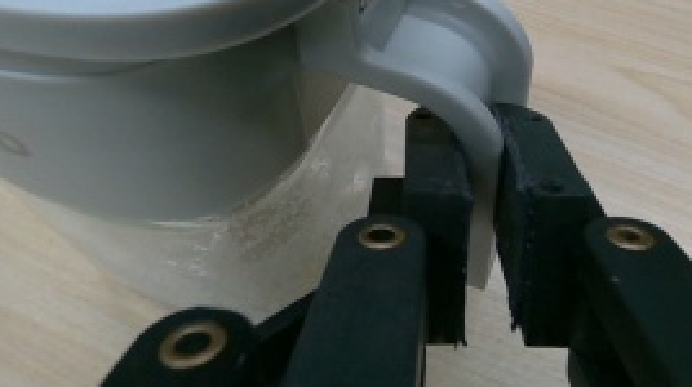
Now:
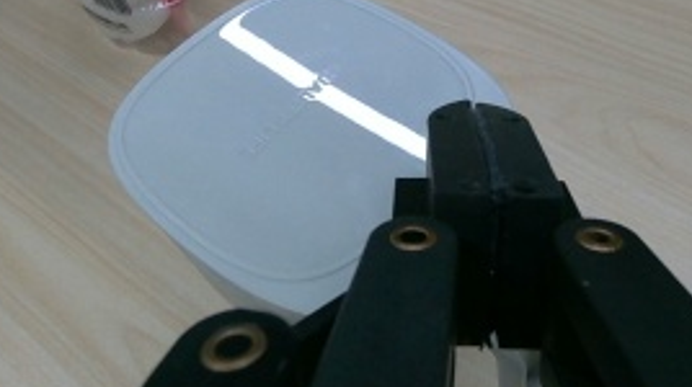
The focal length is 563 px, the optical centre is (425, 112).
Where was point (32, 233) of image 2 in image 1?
out of view
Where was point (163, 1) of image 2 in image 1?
out of view
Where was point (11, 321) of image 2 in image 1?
out of view
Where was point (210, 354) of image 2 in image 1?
on the gripper
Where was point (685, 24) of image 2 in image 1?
out of view
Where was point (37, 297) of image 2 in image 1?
out of view
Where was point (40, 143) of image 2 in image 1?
out of view
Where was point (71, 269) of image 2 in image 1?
out of view
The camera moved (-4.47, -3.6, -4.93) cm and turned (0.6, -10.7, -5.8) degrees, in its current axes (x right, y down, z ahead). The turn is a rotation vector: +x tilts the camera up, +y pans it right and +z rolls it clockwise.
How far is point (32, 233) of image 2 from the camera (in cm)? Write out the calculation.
Same point in image 1: out of view, so can't triangulate
Depth: about 24.4 cm
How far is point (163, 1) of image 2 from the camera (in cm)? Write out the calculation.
Same point in image 1: out of view, so can't triangulate
Depth: about 27.9 cm
